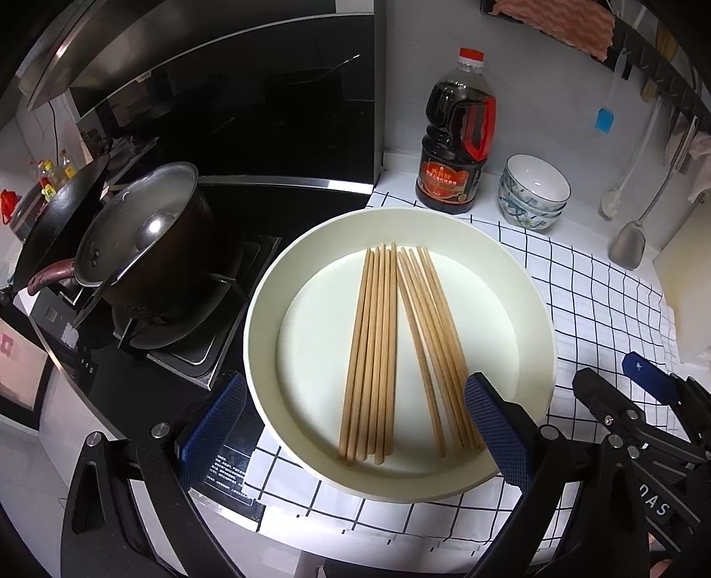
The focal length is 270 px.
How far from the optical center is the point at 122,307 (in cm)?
21.3

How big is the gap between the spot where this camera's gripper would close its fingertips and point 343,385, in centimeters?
13.3

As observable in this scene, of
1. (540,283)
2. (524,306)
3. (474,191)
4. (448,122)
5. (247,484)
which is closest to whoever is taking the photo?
(247,484)

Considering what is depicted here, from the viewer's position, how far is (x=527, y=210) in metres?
0.334

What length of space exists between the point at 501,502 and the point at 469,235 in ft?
0.985

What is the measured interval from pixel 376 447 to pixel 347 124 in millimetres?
412

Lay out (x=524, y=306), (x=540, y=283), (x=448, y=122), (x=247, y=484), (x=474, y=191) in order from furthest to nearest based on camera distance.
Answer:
(x=474, y=191), (x=540, y=283), (x=448, y=122), (x=524, y=306), (x=247, y=484)

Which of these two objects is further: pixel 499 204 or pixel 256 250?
pixel 499 204

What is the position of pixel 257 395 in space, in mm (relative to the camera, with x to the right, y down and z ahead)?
(-76, 76, 193)

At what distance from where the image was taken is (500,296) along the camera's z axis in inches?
11.51

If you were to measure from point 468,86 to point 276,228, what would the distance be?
0.346 metres

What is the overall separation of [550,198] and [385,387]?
351mm

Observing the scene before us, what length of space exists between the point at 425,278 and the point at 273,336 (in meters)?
0.183

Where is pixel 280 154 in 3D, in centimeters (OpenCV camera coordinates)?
(-13.0, -24.9, 41.5)

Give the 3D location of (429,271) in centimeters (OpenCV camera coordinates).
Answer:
(8.8, -3.1, 31.6)

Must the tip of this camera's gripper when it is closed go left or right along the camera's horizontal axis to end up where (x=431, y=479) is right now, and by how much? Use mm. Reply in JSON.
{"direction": "right", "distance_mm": 65}

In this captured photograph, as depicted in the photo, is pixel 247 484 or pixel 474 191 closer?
pixel 247 484

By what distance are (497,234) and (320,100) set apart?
33.0cm

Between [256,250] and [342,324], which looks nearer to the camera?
[342,324]

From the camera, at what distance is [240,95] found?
0.323 meters

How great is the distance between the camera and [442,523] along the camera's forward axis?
0.617 ft

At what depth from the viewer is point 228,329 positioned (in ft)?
1.009

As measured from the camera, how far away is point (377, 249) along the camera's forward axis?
330 millimetres

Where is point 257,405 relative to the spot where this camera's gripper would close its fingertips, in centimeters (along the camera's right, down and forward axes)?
(-7.4, 4.7, 5.7)

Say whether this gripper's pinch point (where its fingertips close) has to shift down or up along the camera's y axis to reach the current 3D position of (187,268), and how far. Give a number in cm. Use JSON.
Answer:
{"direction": "up", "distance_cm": 6.5}

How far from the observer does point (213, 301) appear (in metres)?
0.279

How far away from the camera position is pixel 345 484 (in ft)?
0.529
